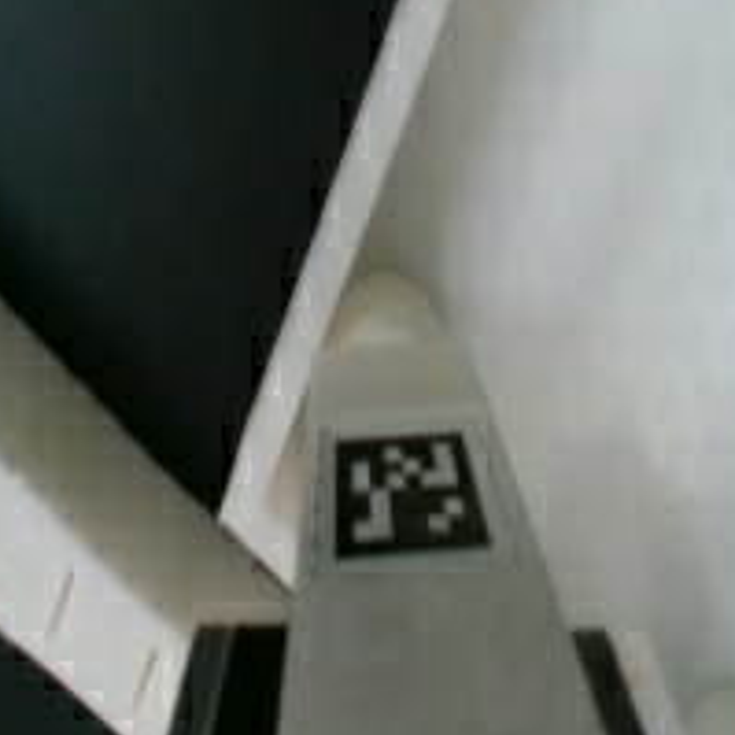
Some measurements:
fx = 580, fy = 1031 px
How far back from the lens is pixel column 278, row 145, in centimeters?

13.5

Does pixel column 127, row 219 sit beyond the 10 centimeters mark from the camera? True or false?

True

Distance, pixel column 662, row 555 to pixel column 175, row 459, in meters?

0.126

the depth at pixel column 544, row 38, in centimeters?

12.8

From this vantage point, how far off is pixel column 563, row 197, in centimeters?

13.4

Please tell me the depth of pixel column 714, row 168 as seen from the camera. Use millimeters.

132

